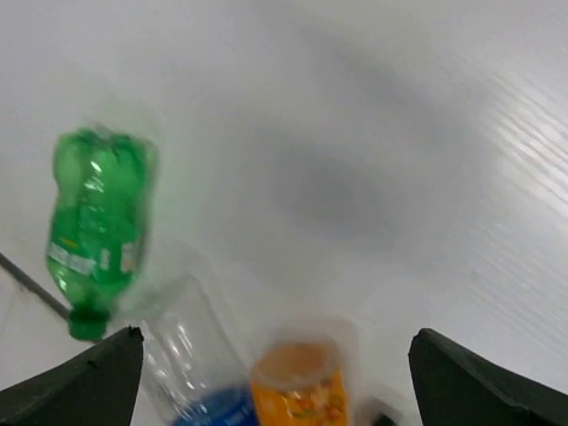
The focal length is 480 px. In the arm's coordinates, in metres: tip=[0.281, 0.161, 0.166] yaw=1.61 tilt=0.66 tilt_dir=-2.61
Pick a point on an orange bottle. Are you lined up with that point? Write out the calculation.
Orange bottle: at (298, 389)
Where the gripper would land if it went straight down: (375, 227)
Gap right in the image ≈ -0.034 m
Gap up in the image ≈ -0.095 m
Image right, in the arm's axes = (cos(yaw), sin(yaw)) = (cos(1.61), sin(1.61)) = (-0.039, 0.999)
Image up, in the arm's axes = (-sin(yaw), cos(yaw)) = (-0.999, -0.039)
Move = gap right × image right + gap up × image up = -0.034 × (-0.039, 0.999) + (-0.095) × (-0.999, -0.039) = (0.096, -0.030) m
New position = tip + move = (0.281, 0.161) + (0.096, -0.030) = (0.377, 0.131) m
Distance to move = √(0.096² + (-0.030)²) = 0.101 m
Lined up (within 0.02 m)? 0.101 ≥ 0.02, so no
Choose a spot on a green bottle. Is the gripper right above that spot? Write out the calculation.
Green bottle: at (102, 169)
Where the gripper would land if it went straight down: (375, 227)
Gap right in the image ≈ -0.180 m
Gap up in the image ≈ 0.036 m
Image right, in the arm's axes = (cos(yaw), sin(yaw)) = (cos(1.61), sin(1.61)) = (-0.039, 0.999)
Image up, in the arm's axes = (-sin(yaw), cos(yaw)) = (-0.999, -0.039)
Move = gap right × image right + gap up × image up = -0.180 × (-0.039, 0.999) + 0.036 × (-0.999, -0.039) = (-0.029, -0.181) m
New position = tip + move = (0.281, 0.161) + (-0.029, -0.181) = (0.252, -0.020) m
Distance to move = √((-0.029)² + (-0.181)²) = 0.183 m
Lined up (within 0.02 m)? 0.183 ≥ 0.02, so no
